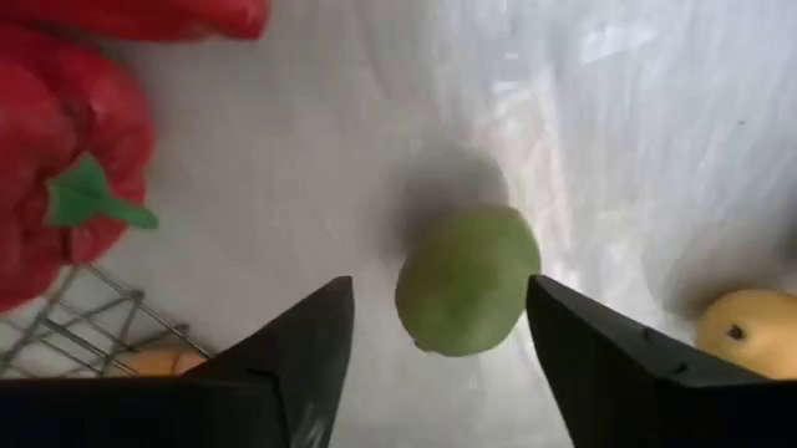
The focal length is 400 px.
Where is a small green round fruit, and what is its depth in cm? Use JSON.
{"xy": [467, 279], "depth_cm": 12.8}
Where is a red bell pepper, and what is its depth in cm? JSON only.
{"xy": [56, 148], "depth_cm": 8.8}
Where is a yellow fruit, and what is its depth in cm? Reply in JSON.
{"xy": [747, 326], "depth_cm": 17.5}
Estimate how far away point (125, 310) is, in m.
0.187
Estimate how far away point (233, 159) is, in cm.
14.4
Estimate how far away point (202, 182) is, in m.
0.149
